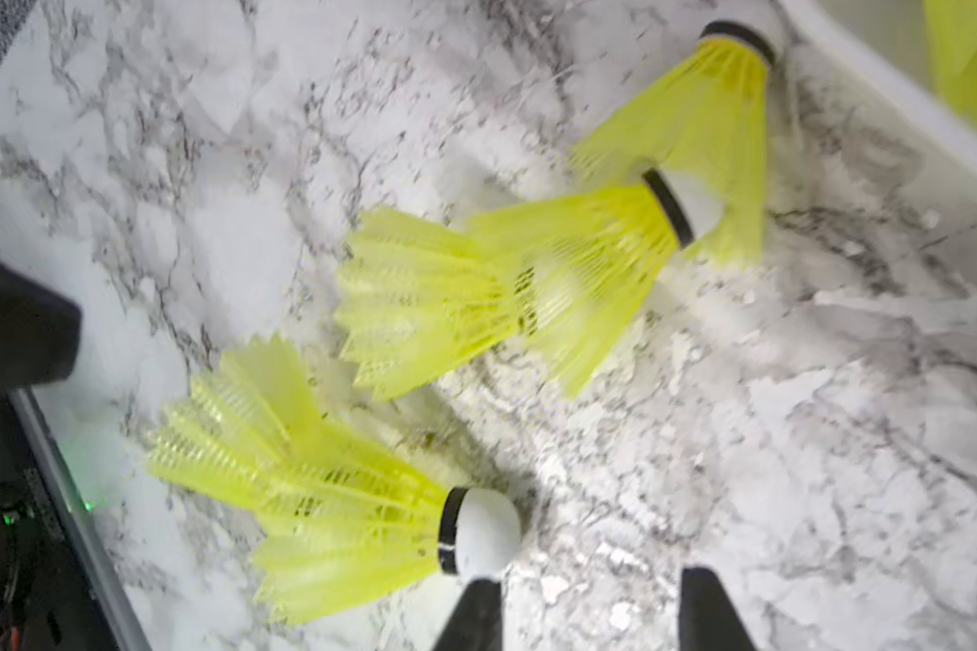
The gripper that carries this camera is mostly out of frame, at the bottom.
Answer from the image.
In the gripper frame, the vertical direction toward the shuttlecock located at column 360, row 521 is down.
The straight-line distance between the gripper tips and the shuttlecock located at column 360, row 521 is 148 mm.
